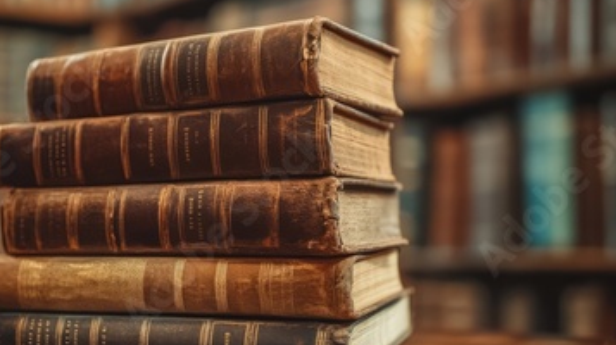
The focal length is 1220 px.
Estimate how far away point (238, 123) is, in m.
0.681
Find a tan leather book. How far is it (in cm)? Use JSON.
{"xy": [188, 283], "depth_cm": 68.3}
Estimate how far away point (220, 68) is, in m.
0.687
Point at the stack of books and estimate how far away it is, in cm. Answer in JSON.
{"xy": [201, 211], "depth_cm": 68.3}
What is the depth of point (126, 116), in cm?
72.1
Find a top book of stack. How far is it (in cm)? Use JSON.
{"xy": [220, 73], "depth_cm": 68.8}
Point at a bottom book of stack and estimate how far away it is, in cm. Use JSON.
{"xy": [194, 314], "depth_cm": 68.7}
